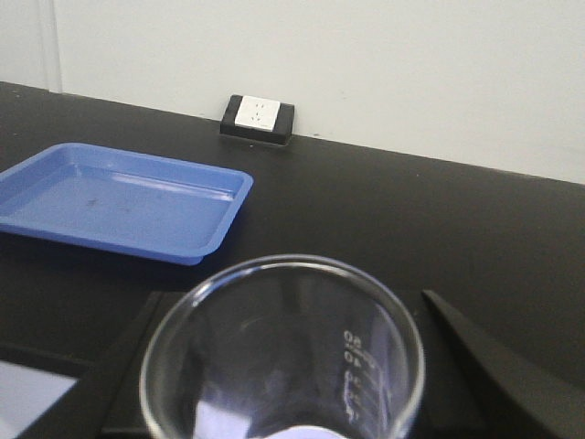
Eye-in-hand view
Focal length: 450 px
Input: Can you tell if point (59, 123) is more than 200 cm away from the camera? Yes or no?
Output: no
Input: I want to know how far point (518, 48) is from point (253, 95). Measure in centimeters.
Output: 56.0
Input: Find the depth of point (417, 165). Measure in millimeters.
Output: 965
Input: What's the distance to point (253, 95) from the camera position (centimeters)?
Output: 103.8
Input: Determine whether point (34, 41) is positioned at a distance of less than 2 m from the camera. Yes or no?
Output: yes
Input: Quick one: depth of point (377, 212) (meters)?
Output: 0.739
